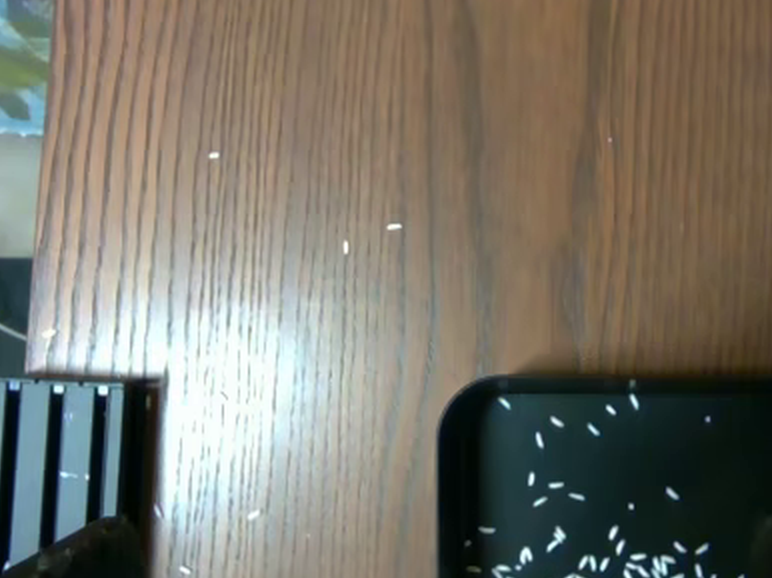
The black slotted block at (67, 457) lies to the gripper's left.
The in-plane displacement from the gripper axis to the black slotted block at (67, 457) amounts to 168 mm left and 107 mm down.
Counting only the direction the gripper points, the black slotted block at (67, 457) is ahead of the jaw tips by 157 mm.
